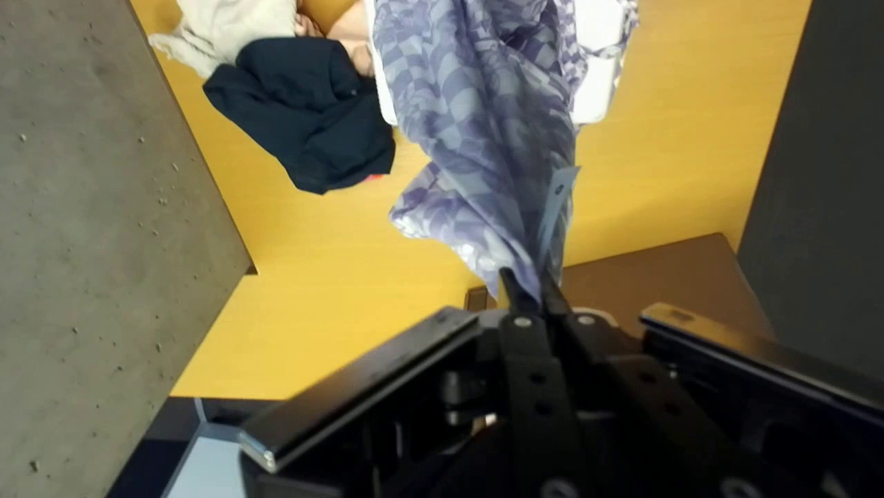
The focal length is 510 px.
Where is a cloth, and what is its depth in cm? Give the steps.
Pixel: (293, 94)
Edge pixels: (271, 153), (353, 68)
Span in the image = √((353 - 271)² + (153 - 68)²) = 118 px
Actual span ≈ 17.0 cm
Distance = focal length · actual span / span in the image = 510 · 17.0 / 118 = 73.5 cm
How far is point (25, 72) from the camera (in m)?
0.59
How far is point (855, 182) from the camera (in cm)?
142.6
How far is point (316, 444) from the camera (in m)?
0.09
